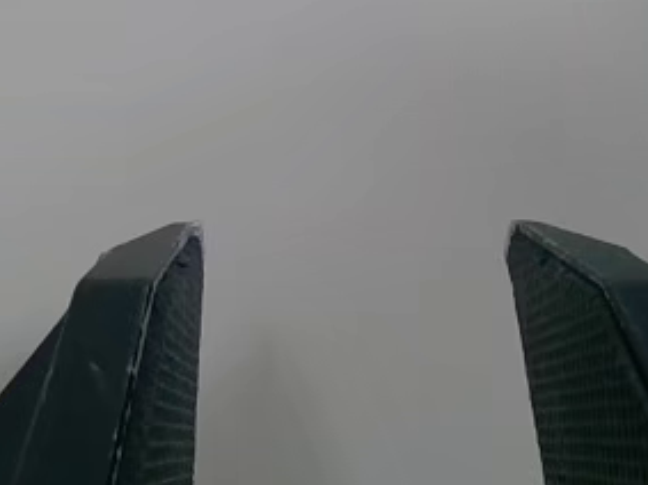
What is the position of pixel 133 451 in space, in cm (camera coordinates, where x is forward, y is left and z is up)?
(6.8, 1.4, -1.5)

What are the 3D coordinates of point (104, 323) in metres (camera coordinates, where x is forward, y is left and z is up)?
(0.074, 0.018, -0.007)

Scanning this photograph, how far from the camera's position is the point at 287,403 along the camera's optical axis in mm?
115

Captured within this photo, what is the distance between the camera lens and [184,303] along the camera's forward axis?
0.295 feet

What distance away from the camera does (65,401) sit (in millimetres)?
67

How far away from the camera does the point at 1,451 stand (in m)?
0.065

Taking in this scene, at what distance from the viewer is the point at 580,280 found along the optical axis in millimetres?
84

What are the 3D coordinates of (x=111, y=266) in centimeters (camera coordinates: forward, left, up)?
(8.2, 1.9, -0.2)

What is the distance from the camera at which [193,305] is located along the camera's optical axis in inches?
3.65

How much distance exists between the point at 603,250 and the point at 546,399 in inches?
0.63

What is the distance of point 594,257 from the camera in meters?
0.087

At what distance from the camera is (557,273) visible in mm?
89

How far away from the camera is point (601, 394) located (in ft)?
0.253
